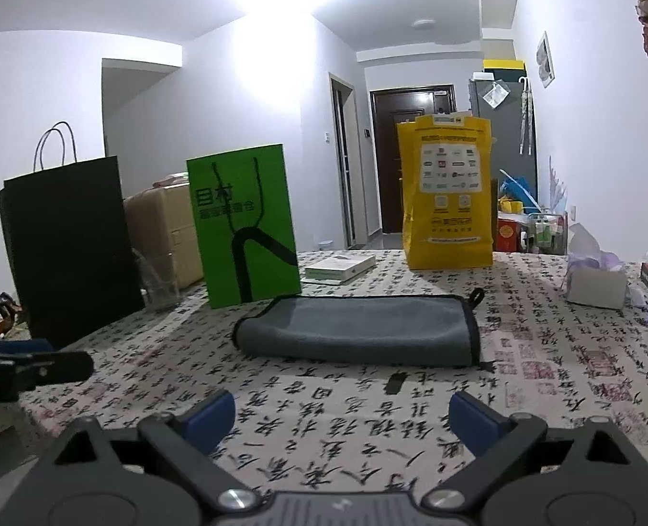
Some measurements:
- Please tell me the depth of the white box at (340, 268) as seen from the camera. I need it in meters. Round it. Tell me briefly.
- Approximately 0.7 meters.
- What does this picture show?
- It shows a robot gripper's view of a table indoors, with paper bags, a yellow package, a grey fabric item and other household things on it.
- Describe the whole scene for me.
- A table with a cloth covered in dark script-like markings holds a black bag, a green bag, a yellow package, a flat grey fabric item with black edging, and some tissues. Behind it are white walls, a doorway, a dark brown door and a tall grey appliance that looks like a refrigerator. Black gripper parts with blue pads show along the bottom edge.
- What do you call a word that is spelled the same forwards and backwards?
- It is called a palindrome.
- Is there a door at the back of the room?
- Yes, a dark brown one.
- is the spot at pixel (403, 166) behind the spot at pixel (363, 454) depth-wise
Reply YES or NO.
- YES.
